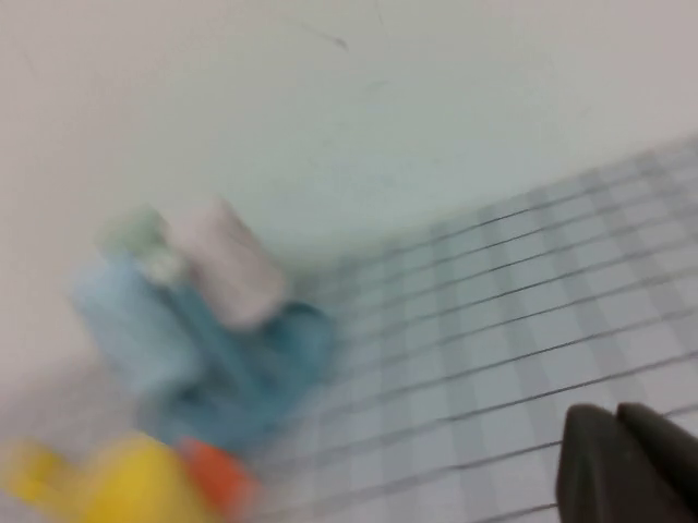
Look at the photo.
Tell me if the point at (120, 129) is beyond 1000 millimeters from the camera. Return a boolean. false
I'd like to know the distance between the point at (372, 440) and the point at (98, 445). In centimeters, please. 30.4 centimeters
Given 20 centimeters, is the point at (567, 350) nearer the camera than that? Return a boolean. false
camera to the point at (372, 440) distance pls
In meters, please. 0.414 meters
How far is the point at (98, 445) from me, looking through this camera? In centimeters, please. 59.7 centimeters
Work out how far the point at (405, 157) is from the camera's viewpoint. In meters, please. 0.585 meters
